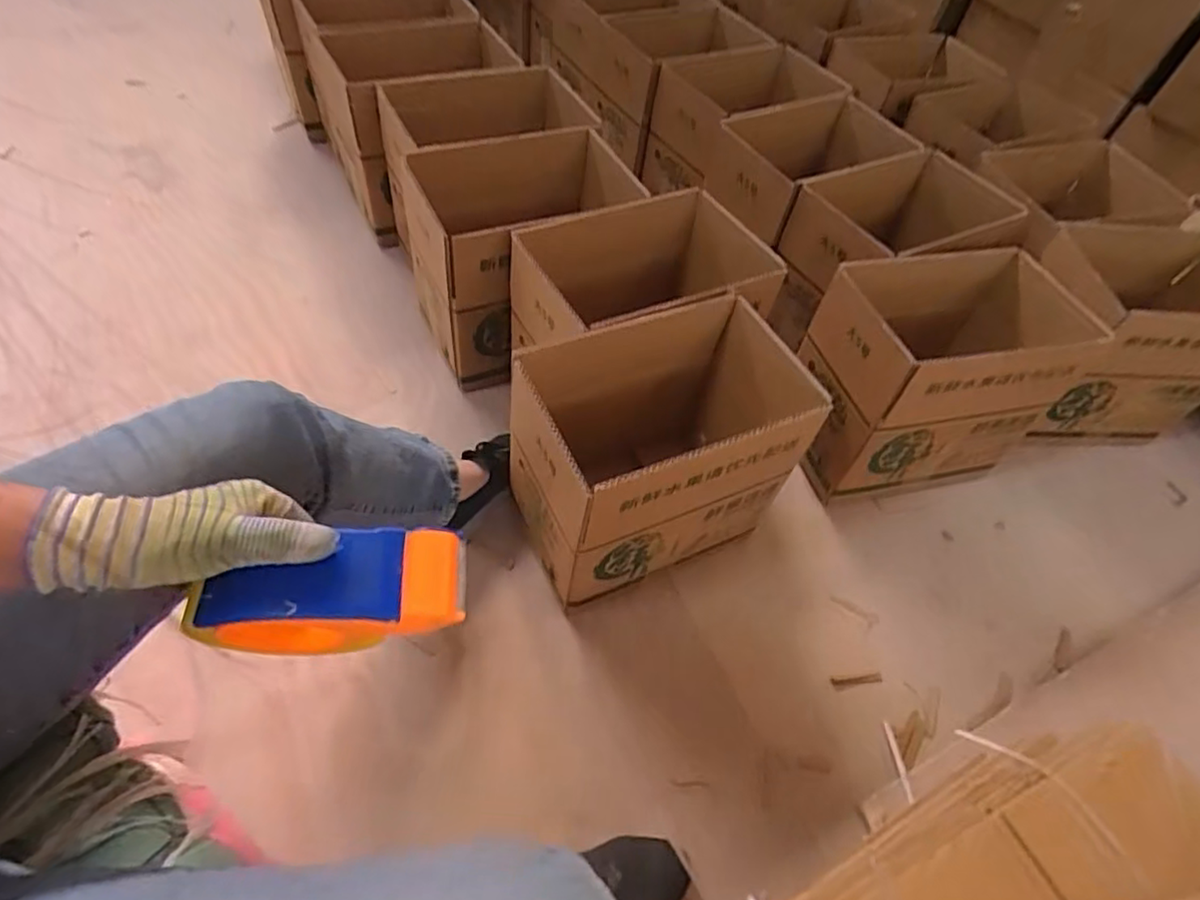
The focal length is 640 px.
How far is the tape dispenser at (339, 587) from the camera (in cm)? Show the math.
Edge pixels: (186, 600), (464, 585)
Actual size ≈ 18.3 cm
Size in the image = sqrt((464 - 186)^2 + (600 - 585)^2) = 278 px
Distance = focal length * actual size / size in the image = 640 * 18.3 / 278 = 42.1 cm
